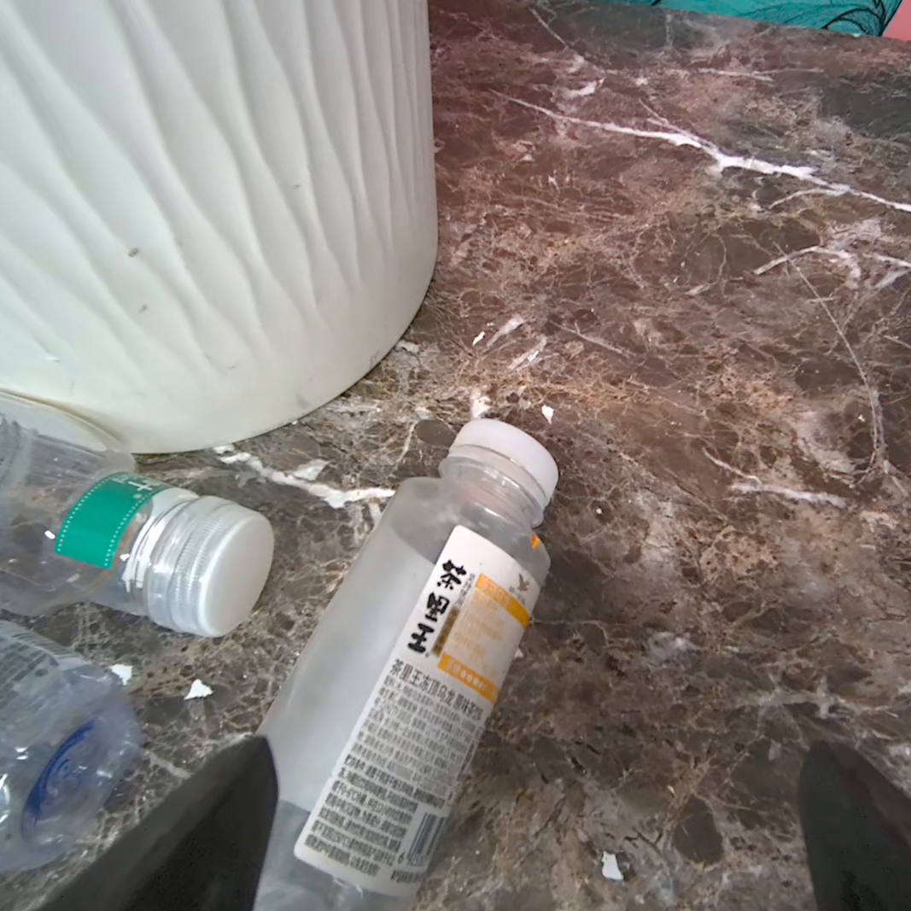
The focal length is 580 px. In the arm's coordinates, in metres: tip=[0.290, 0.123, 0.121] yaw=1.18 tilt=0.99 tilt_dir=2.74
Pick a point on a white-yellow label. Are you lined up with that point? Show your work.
White-yellow label: pixel (377, 823)
Going straight down, the gripper lands at: (522, 790)
Gap right in the picture ≈ -0.036 m
Gap up in the picture ≈ -0.007 m
Picture right, in the arm's axes = (cos(yaw), sin(yaw)) = (cos(1.18), sin(1.18)) = (0.381, 0.925)
Picture up, in the arm's axes = (-sin(yaw), cos(yaw)) = (-0.925, 0.381)
Move = gap right × picture right + gap up × picture up = -0.036 × (0.381, 0.925) + (-0.007) × (-0.925, 0.381) = (-0.007, -0.036) m
Target = tip + move = (0.290, 0.123) + (-0.007, -0.036) = (0.283, 0.087) m
Length of the move = √((-0.007)² + (-0.036)²) = 0.037 m
Lined up (within 0.02 m)? 0.037 ≥ 0.02, so no
